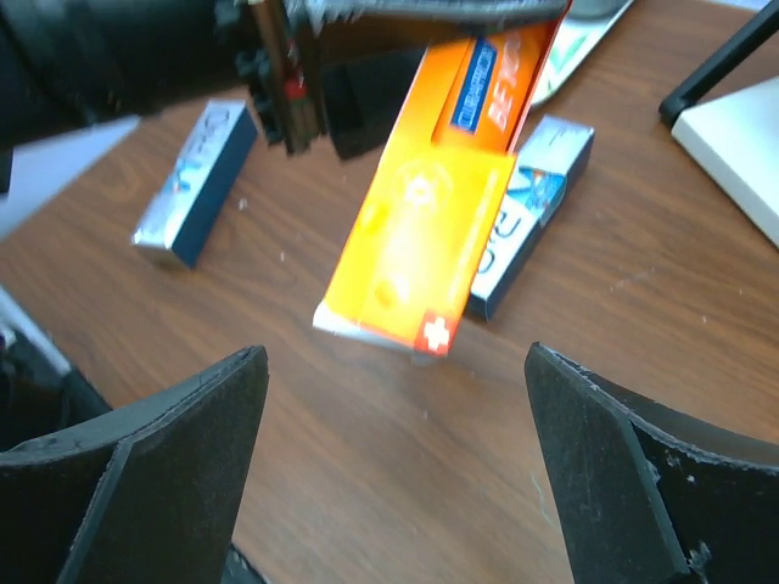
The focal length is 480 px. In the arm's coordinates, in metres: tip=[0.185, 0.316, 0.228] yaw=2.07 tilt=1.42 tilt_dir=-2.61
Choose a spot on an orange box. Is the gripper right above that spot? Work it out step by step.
Orange box: at (407, 268)
Where the gripper would land: (394, 357)
Error right in the picture ~ 0.009 m
Error up in the picture ~ 0.013 m
Picture right, in the arm's axes = (cos(yaw), sin(yaw)) = (cos(2.07), sin(2.07)) = (-0.479, 0.878)
Picture up, in the arm's axes = (-sin(yaw), cos(yaw)) = (-0.878, -0.479)
Move = error right * picture right + error up * picture up = 0.009 * (-0.479, 0.878) + 0.013 * (-0.878, -0.479) = (-0.016, 0.002) m
Goal = tip + move = (0.185, 0.316) + (-0.016, 0.002) = (0.169, 0.318) m
Length of the move = sqrt((-0.016)**2 + 0.002**2) = 0.016 m
Lined up (within 0.02 m)? 0.016 < 0.02, so yes
